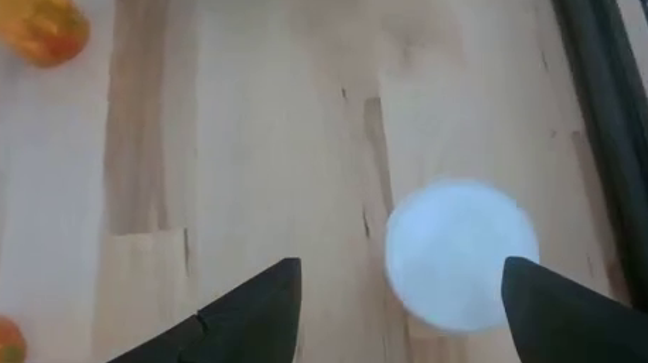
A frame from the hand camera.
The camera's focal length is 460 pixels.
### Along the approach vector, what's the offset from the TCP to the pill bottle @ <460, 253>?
Roughly 2.3 cm.

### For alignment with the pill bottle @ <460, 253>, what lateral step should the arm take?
1.8 cm right.

